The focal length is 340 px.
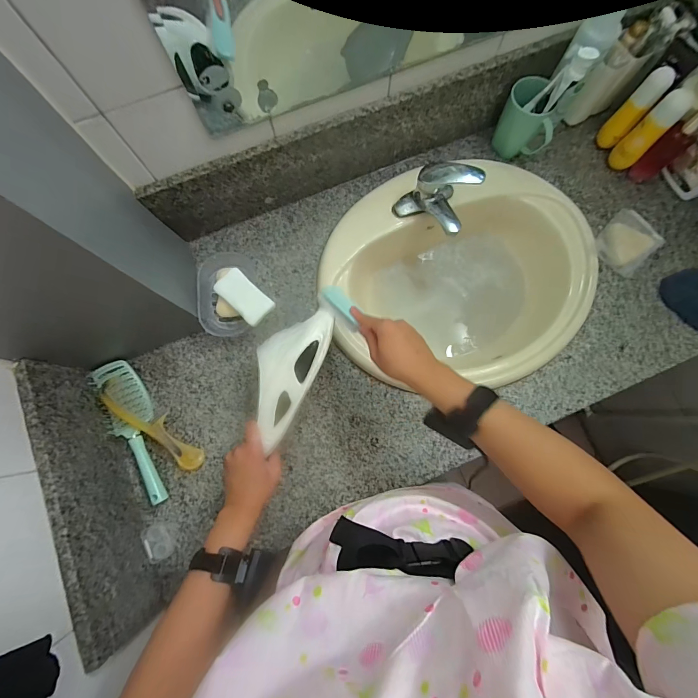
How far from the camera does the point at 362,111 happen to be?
22.04 inches

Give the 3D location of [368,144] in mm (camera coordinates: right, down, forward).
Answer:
(35, -373, 625)

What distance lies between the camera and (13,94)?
1.115 feet

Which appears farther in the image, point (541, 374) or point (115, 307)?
point (541, 374)

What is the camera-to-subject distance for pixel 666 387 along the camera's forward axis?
3.118ft

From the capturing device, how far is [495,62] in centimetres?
57.5

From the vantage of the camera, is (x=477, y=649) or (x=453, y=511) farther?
(x=453, y=511)

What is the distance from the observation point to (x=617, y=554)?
28.4cm

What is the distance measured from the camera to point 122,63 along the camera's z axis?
1.269 ft

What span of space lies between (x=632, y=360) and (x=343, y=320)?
1.720ft

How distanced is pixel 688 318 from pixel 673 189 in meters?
0.260

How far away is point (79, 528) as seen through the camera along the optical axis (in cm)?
45.4

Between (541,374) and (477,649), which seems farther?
(541,374)

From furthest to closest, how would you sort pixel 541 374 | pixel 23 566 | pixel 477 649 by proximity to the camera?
pixel 541 374 > pixel 23 566 > pixel 477 649

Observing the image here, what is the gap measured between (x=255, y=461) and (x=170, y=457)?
207 mm

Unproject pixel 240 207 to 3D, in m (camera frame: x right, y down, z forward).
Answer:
(-0.204, -0.267, 0.646)

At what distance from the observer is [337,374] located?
0.621 metres

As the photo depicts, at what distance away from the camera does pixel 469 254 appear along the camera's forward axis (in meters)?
0.724

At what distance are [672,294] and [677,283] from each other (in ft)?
0.074

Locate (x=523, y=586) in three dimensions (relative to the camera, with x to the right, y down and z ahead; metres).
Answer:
(0.116, 0.158, 0.228)

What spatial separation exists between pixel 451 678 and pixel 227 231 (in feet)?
2.317

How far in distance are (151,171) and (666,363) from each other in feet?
2.994

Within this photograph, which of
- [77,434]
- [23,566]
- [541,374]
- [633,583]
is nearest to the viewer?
[633,583]
